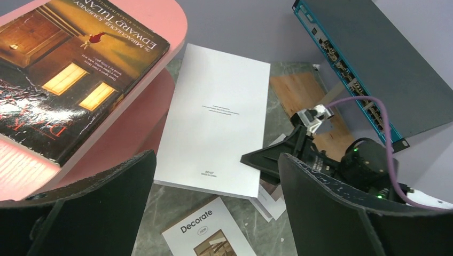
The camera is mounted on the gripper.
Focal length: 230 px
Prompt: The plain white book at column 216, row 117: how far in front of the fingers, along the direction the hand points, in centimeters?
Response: About 19.7 centimeters.

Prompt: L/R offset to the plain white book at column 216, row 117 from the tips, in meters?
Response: Left by 0.013 meters.

